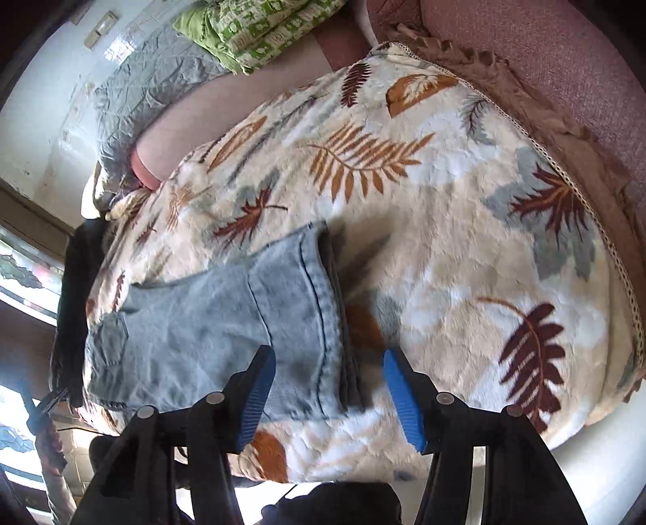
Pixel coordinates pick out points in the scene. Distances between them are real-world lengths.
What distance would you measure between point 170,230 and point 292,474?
0.467 metres

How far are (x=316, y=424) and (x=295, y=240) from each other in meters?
0.161

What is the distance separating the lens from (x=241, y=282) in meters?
0.255

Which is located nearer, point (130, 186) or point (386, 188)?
point (386, 188)

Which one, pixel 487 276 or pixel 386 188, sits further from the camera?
pixel 386 188

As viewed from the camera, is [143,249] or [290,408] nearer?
[290,408]

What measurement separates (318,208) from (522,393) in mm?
254

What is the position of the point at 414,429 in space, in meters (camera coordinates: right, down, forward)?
(0.029, 0.048, 0.069)

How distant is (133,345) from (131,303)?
0.088m

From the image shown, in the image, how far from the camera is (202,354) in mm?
241

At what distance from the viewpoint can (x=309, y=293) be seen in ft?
0.679

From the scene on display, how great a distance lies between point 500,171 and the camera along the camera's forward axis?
18.0cm

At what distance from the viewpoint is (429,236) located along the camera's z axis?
190mm

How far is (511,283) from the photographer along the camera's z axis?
0.146 m

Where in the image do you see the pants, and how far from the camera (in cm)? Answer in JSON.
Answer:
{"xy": [225, 324], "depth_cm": 24.4}

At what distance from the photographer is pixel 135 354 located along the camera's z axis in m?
0.307

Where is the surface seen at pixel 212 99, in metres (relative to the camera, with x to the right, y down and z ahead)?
(-0.297, -0.481, 0.459)

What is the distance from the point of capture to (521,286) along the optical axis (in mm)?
141
